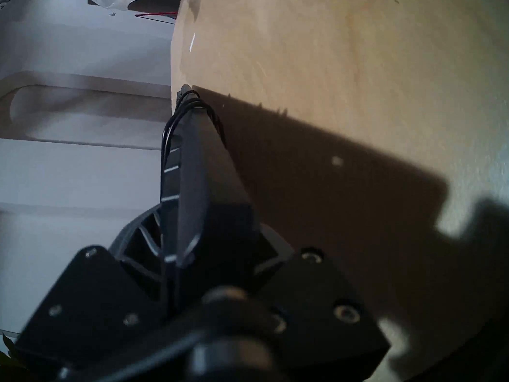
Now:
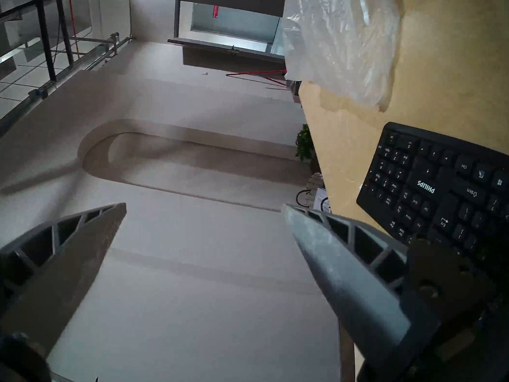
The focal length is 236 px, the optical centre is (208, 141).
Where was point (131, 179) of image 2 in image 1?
[36, 136]
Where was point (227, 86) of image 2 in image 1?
[135, 28]
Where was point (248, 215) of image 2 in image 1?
[156, 158]
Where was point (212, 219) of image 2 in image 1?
[121, 165]
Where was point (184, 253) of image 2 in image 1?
[96, 199]
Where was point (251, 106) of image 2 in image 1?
[160, 50]
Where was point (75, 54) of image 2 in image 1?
out of view
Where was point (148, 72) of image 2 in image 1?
[48, 14]
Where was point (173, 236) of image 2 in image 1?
[84, 185]
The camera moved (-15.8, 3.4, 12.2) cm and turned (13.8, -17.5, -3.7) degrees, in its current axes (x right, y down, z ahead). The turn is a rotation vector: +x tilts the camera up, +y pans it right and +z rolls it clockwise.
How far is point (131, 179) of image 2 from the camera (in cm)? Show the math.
Same point in image 1: (36, 136)
Lens distortion: too large to triangulate
Depth by eye: about 205.0 cm
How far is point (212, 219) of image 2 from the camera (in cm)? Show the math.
Same point in image 1: (121, 165)
Lens distortion: small
Corrected for the turn = (121, 165) rotated by (-13.8, 17.5, 3.7) degrees = (191, 218)
Disparity in x = 191 - 212 = -21 px
Pixels from centre = 191 - 208 = -17 px
Depth = (focal length * move right - pixels from centre * move ahead) / disparity = (236 * (-15.8) - (-17) * 12.2) / (-21) = (-3728.8 - (-207.4)) / (-21) = -3521.4 / (-21) = 167.7 cm
